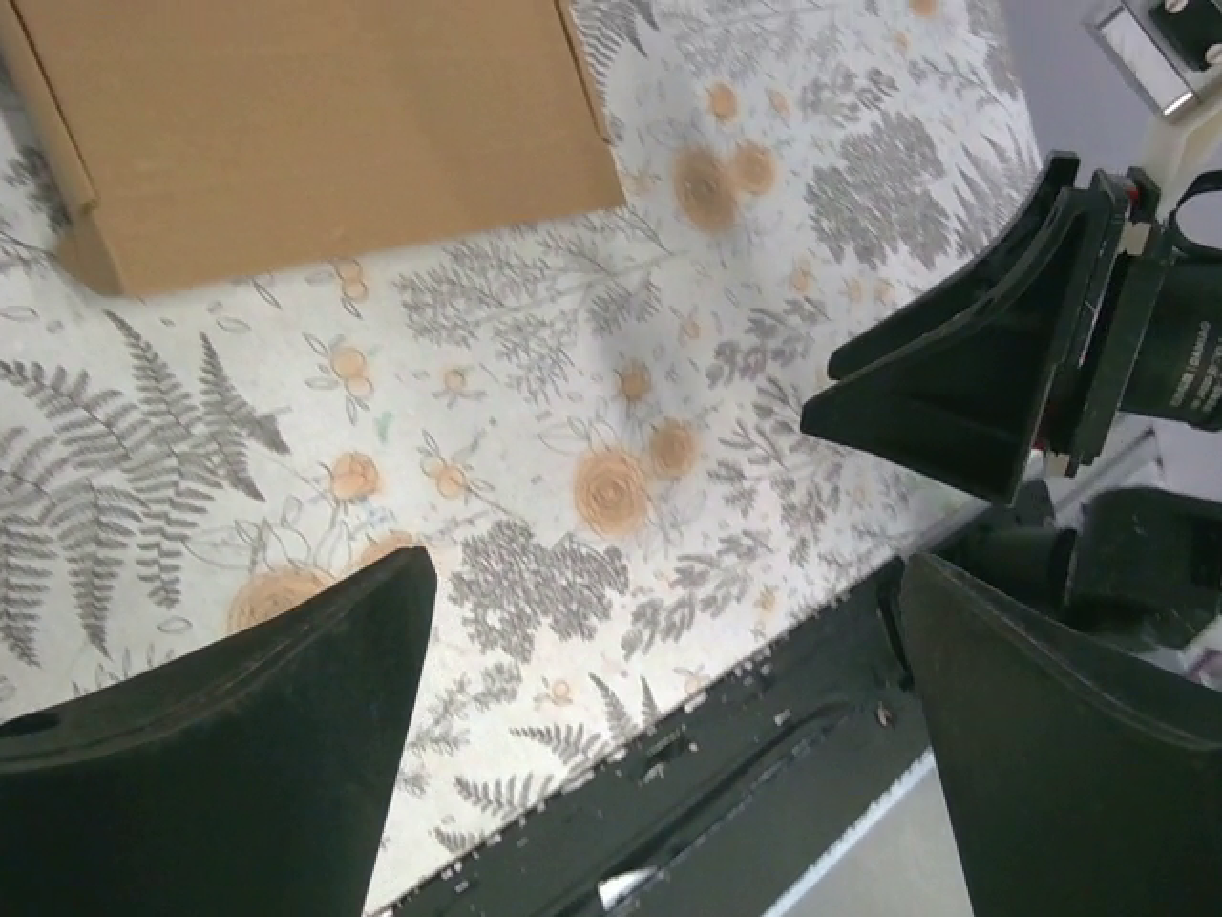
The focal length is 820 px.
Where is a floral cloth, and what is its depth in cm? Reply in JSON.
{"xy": [508, 400], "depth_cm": 35.7}
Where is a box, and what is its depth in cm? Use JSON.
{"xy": [277, 132], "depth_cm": 27.6}
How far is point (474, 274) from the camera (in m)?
0.352
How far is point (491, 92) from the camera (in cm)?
32.7
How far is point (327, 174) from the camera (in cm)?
28.4
